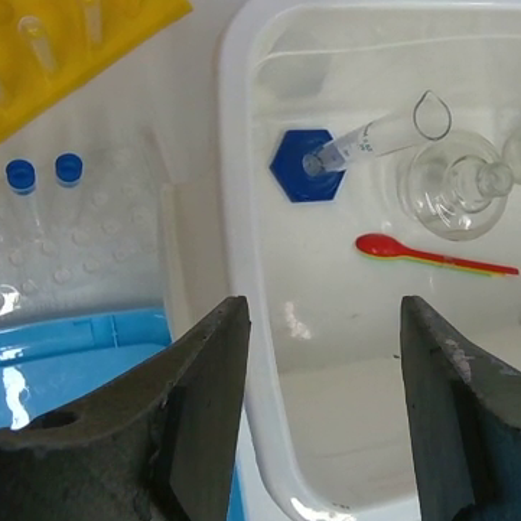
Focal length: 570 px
If the yellow tube rack at (x=59, y=31) were nudged toward the picture's centre line, which way would it travel, right or left?
right

Which side of centre, left or right, is the only one the yellow tube rack at (x=59, y=31) is absent from?
right

